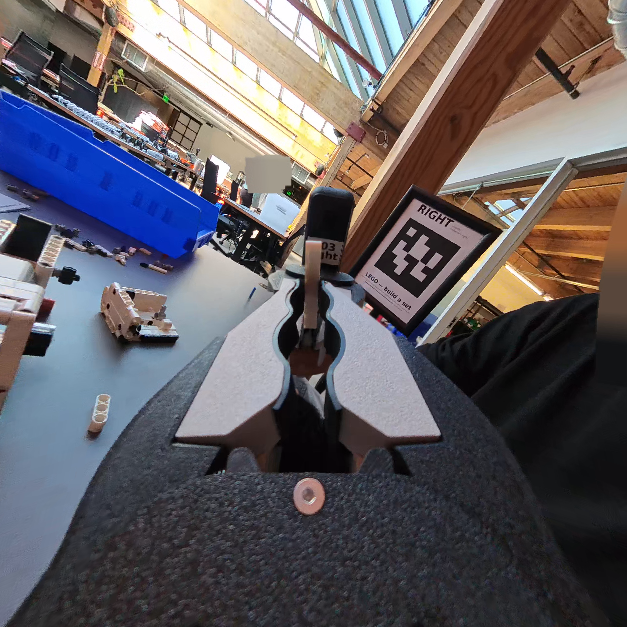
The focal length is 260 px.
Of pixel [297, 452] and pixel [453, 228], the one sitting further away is pixel [453, 228].
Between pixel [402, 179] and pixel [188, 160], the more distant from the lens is pixel [188, 160].
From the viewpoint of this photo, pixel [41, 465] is 131mm away.
